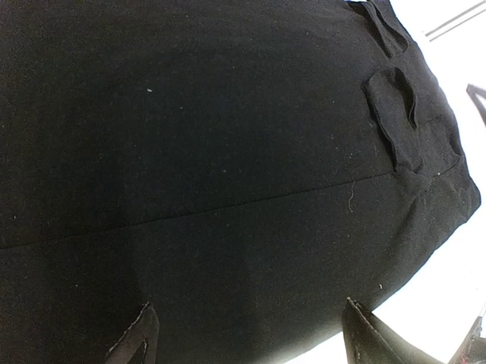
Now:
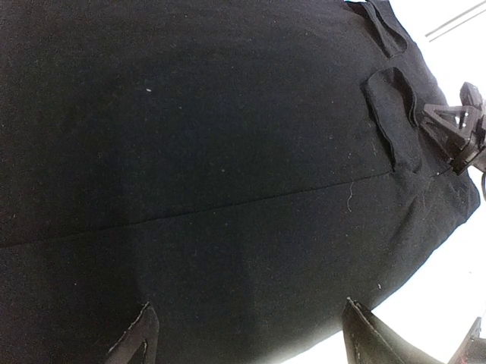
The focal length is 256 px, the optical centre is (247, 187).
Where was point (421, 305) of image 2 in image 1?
[422, 305]
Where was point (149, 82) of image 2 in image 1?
[149, 82]
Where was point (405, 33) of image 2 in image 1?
[406, 33]
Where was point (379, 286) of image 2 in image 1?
[380, 286]
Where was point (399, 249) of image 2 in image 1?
[400, 249]
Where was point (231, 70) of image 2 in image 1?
[232, 70]
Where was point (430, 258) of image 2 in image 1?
[432, 258]
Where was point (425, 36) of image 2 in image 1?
[425, 35]
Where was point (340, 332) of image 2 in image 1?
[340, 333]
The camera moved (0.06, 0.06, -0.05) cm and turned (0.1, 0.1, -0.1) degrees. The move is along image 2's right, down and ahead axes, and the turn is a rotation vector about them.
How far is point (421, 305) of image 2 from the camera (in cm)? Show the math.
Same point in image 1: (422, 305)
Lens distortion: too large to triangulate
Depth by eye ~ 26.0 cm
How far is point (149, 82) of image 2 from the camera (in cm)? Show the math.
Same point in image 1: (149, 82)
Lens distortion: too large to triangulate
Depth by eye ~ 16.3 cm
